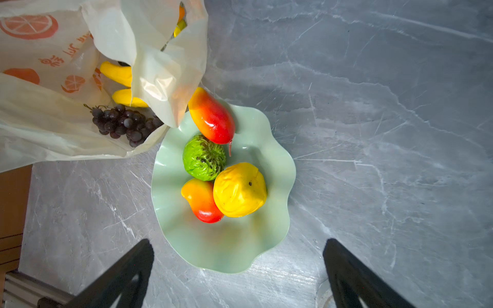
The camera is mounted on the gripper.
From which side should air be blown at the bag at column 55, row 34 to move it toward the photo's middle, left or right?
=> left
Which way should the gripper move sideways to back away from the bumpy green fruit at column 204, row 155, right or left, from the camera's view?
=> right
